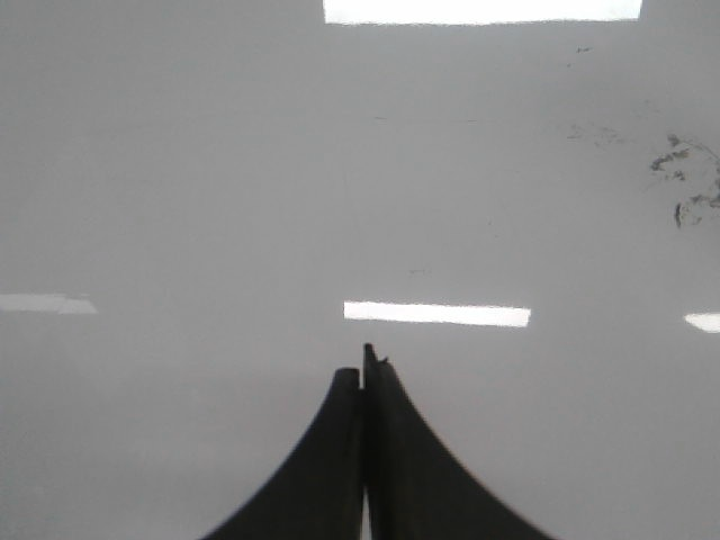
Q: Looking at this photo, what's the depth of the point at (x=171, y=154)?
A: around 35.7 cm
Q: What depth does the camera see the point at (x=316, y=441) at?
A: around 8.4 cm
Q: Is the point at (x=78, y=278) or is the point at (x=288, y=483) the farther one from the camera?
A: the point at (x=78, y=278)
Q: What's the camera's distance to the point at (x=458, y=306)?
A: around 33.2 cm
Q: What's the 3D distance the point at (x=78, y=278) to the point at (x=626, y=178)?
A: around 34.2 cm
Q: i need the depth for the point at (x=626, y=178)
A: around 33.7 cm
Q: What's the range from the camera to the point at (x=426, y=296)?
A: around 33.4 cm
